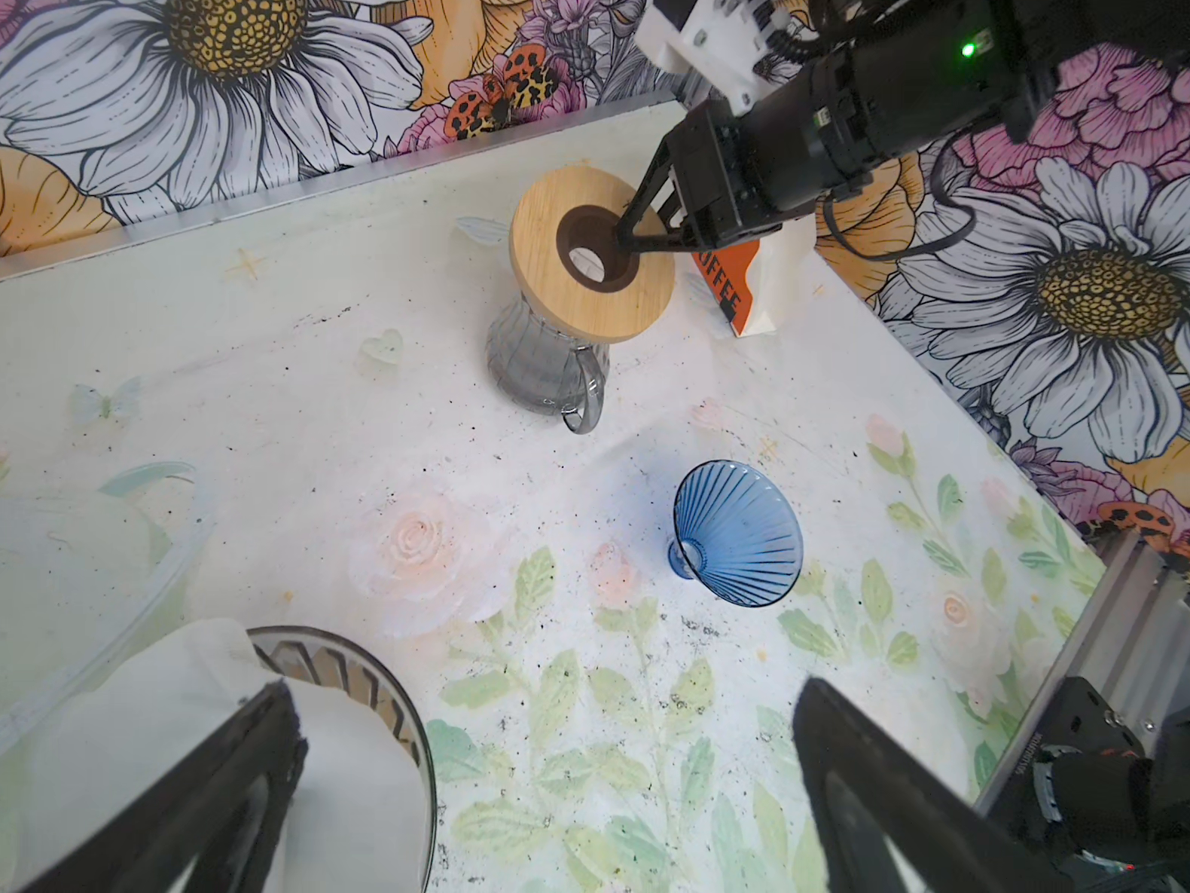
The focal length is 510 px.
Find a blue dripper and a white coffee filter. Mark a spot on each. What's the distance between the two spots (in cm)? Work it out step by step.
Blue dripper: pixel (734, 536), depth ≈ 38.2 cm
White coffee filter: pixel (173, 717), depth ≈ 16.2 cm
Difference across the image ≈ 25.9 cm
Depth difference = 38.2 - 16.2 = 22.0 cm
Straight-line distance = sqrt(difference across the image^2 + depth difference^2) = sqrt(25.9^2 + 22.0^2) = 34.0 cm
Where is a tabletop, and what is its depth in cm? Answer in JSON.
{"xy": [312, 382], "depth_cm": 40.5}
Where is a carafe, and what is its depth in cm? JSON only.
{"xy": [531, 363], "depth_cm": 39.1}
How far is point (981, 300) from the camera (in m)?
0.572
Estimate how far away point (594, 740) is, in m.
0.342
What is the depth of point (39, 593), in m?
0.309
